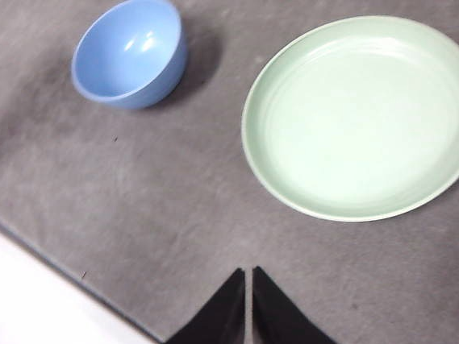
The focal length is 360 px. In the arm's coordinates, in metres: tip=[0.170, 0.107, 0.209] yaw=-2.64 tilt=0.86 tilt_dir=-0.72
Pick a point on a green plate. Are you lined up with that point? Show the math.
Green plate: at (365, 114)
Going straight down, the gripper lands at: (333, 323)
Error right in the picture ≈ 0.044 m
Error up in the picture ≈ 0.181 m
Picture right, in the arm's axes = (cos(yaw), sin(yaw)) = (cos(-2.64), sin(-2.64)) = (-0.877, -0.481)
Picture up, in the arm's axes = (-sin(yaw), cos(yaw)) = (0.481, -0.877)
Move = error right × picture right + error up × picture up = 0.044 × (-0.877, -0.481) + 0.181 × (0.481, -0.877) = (0.048, -0.180) m
Target = tip + move = (0.170, 0.107) + (0.048, -0.180) = (0.218, -0.073) m
Length of the move = √(0.048² + (-0.180)²) = 0.186 m
Lined up (within 0.02 m)? 0.186 ≥ 0.02, so no
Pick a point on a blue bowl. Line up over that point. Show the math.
Blue bowl: at (130, 56)
Going straight down, the gripper lands at: (333, 323)
Error right in the picture ≈ -0.218 m
Error up in the picture ≈ 0.314 m
Picture right, in the arm's axes = (cos(yaw), sin(yaw)) = (cos(-2.64), sin(-2.64)) = (-0.877, -0.481)
Picture up, in the arm's axes = (-sin(yaw), cos(yaw)) = (0.481, -0.877)
Move = error right × picture right + error up × picture up = -0.218 × (-0.877, -0.481) + 0.314 × (0.481, -0.877) = (0.342, -0.171) m
Target = tip + move = (0.170, 0.107) + (0.342, -0.171) = (0.512, -0.064) m
Length of the move = √(0.342² + (-0.171)²) = 0.382 m
Lined up to begin with (within 0.02 m)? 0.382 ≥ 0.02, so no
